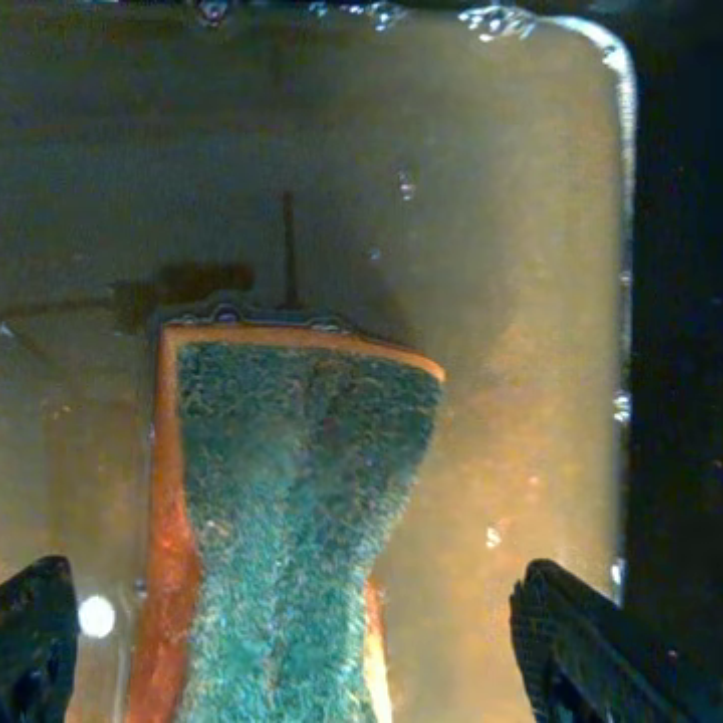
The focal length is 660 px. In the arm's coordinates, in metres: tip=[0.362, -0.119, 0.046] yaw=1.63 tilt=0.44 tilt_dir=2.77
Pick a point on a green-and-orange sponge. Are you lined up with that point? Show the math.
Green-and-orange sponge: pixel (292, 462)
Spot straight below the gripper: (266, 543)
Gap right in the picture ≈ 0.005 m
Gap up in the picture ≈ 0.014 m
Picture right, in the arm's axes = (cos(yaw), sin(yaw)) = (cos(1.63), sin(1.63)) = (-0.059, 0.998)
Picture up, in the arm's axes = (-sin(yaw), cos(yaw)) = (-0.998, -0.059)
Move = gap right * picture right + gap up * picture up = 0.005 * (-0.059, 0.998) + 0.014 * (-0.998, -0.059) = (-0.014, 0.004) m
Goal = tip + move = (0.362, -0.119) + (-0.014, 0.004) = (0.348, -0.115) m
Distance to move = sqrt((-0.014)^2 + 0.004^2) = 0.015 m
Lined up (within 0.02 m)? 0.015 < 0.02, so yes
